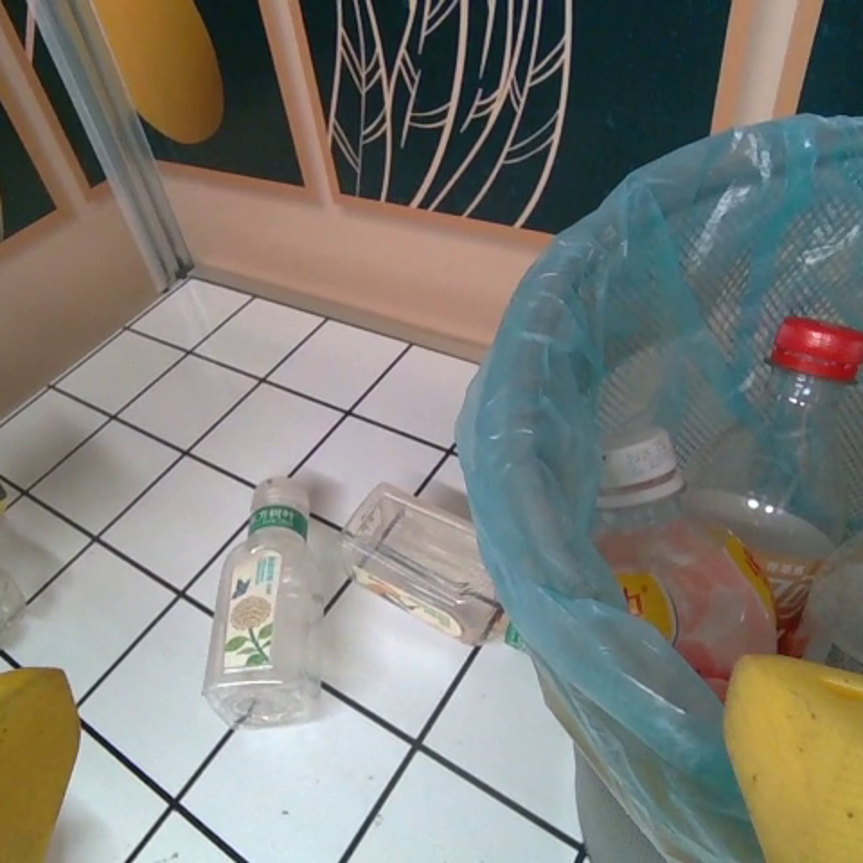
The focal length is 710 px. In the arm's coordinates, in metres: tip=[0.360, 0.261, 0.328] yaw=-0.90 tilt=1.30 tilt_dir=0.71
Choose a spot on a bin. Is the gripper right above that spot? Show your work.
Bin: pixel (511, 387)
Spot straight below the gripper: below the picture
Gap right in the picture: about 0.027 m
Gap up in the picture: about 0.092 m
Picture right, in the arm's axes = (cos(yaw), sin(yaw)) = (cos(-0.90), sin(-0.90)) = (0.622, -0.783)
Picture up, in the arm's axes = (-sin(yaw), cos(yaw)) = (0.783, 0.622)
Move = gap right * picture right + gap up * picture up = 0.027 * (0.622, -0.783) + 0.092 * (0.783, 0.622) = (0.089, 0.036) m
New position = tip + move = (0.360, 0.261) + (0.089, 0.036) = (0.449, 0.297) m
Distance to move = sqrt(0.089^2 + 0.036^2) = 0.096 m
Lined up (within 0.02 m)? 0.096 >= 0.02, so no
